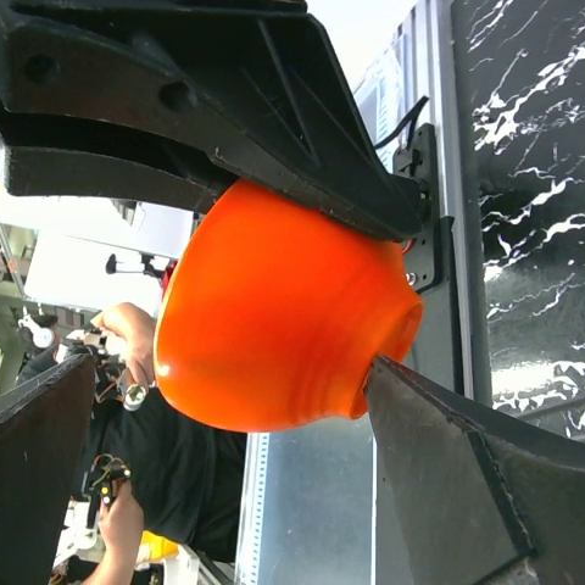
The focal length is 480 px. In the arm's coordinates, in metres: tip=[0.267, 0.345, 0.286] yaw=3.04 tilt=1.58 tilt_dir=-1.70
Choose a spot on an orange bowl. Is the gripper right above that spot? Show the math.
Orange bowl: at (284, 301)
Going straight down, the gripper lands at: (225, 359)
Error right in the image ≈ 0.026 m
Error up in the image ≈ 0.006 m
Image right, in the arm's axes = (cos(yaw), sin(yaw)) = (cos(3.04), sin(3.04)) = (-0.995, 0.101)
Image up, in the arm's axes = (-sin(yaw), cos(yaw)) = (-0.101, -0.995)
Move = error right × image right + error up × image up = 0.026 × (-0.995, 0.101) + 0.006 × (-0.101, -0.995) = (-0.026, -0.003) m
New position = tip + move = (0.267, 0.345) + (-0.026, -0.003) = (0.241, 0.342) m
Distance to move = √((-0.026)² + (-0.003)²) = 0.026 m
Lined up (within 0.02 m)? 0.026 ≥ 0.02, so no
